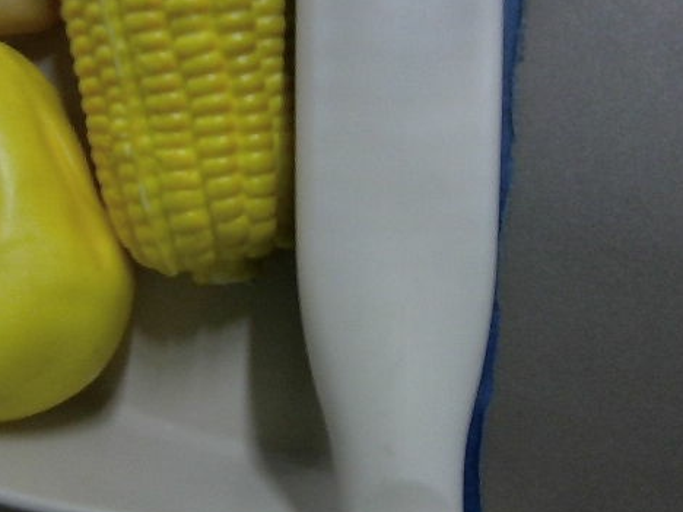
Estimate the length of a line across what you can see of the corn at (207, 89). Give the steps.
True size ~ 4.5 cm
Edge pixels: (80, 93), (286, 87)
Apparent size = sqrt((286 - 80)**2 + (93 - 87)**2) = 206 px
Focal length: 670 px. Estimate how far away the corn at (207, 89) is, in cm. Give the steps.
Distance = focal length * true size / apparent size = 670 * 4.5 / 206 = 14.6 cm
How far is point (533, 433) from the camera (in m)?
0.177
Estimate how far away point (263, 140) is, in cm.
14.2
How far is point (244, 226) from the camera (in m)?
0.145
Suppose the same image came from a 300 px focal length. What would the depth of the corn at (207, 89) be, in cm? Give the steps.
Distance = focal length * true size / apparent size = 300 * 4.5 / 206 = 6.6 cm
